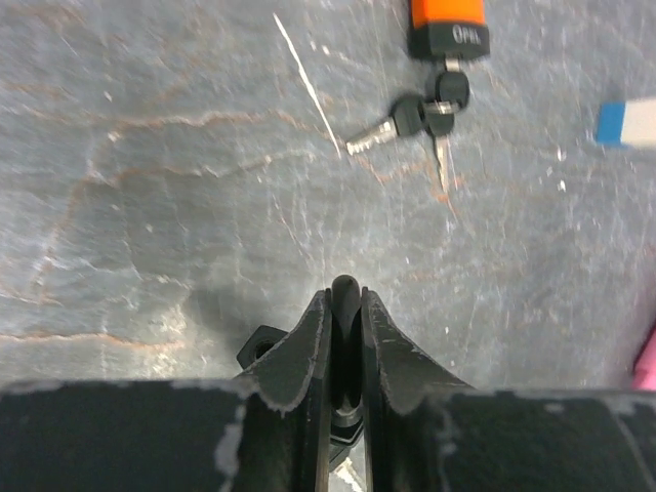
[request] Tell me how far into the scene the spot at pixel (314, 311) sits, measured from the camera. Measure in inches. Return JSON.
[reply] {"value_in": 4.8}
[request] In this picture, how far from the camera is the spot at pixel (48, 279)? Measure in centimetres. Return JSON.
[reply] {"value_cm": 16.7}
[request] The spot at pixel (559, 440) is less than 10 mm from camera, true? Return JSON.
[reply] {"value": false}
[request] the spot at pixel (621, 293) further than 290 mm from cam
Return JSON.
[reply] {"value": true}
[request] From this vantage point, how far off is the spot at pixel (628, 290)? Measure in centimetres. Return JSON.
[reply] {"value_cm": 42.9}
